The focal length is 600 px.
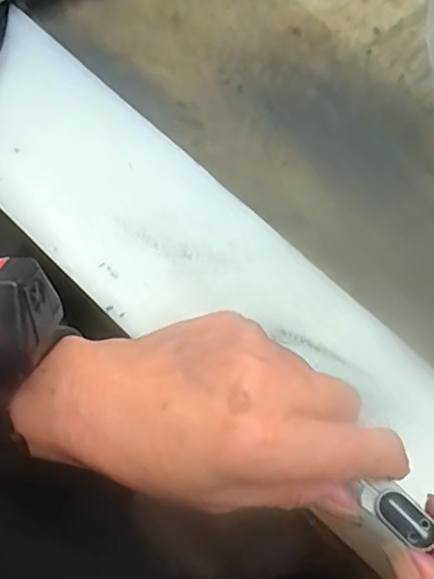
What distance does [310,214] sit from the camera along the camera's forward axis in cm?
34.1

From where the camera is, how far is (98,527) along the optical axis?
0.319m

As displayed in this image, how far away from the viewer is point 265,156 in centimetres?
34.6

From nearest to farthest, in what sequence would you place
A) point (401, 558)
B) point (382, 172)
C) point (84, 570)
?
point (401, 558) → point (84, 570) → point (382, 172)

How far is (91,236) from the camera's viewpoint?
320 mm

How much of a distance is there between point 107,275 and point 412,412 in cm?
16.7

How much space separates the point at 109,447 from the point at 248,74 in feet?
0.808

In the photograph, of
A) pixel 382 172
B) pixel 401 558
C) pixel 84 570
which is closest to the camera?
pixel 401 558

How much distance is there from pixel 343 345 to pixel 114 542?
16.1cm

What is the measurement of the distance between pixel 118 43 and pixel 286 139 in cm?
11.7

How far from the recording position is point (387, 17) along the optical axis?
0.378 metres

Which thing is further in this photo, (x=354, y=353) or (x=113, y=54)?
(x=113, y=54)

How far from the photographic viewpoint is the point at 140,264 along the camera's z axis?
31.6 centimetres

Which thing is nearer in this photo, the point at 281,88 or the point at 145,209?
the point at 145,209

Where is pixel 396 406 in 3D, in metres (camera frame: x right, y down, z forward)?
(0.087, 0.057, 0.302)

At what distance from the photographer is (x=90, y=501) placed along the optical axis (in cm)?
33.0

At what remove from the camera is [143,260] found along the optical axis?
317 mm

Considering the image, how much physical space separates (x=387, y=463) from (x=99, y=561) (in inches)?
6.33

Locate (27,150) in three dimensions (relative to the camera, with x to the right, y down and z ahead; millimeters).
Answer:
(-106, -78, 330)

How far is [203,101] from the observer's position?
13.93 inches

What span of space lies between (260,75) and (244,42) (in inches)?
1.04

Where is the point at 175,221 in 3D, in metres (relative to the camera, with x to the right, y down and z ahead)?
(-0.023, -0.037, 0.322)

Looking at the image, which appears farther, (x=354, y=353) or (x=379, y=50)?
(x=379, y=50)
